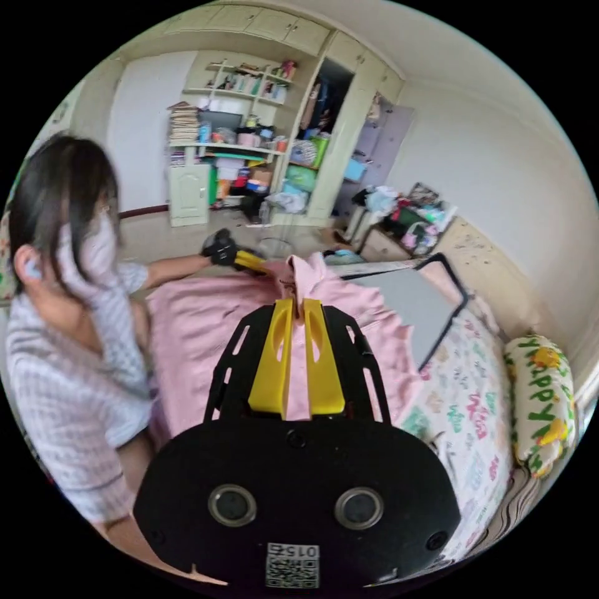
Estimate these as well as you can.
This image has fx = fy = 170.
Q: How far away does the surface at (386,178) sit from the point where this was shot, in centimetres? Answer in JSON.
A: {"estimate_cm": 201.4}
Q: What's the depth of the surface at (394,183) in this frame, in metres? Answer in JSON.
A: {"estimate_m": 1.957}
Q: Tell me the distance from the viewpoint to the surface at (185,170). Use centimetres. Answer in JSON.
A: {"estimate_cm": 131.6}
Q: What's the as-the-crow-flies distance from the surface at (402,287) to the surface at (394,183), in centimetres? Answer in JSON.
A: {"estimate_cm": 201.6}
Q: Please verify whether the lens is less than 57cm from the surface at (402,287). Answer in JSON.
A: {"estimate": false}
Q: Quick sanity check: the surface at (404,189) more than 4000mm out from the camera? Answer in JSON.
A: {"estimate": false}
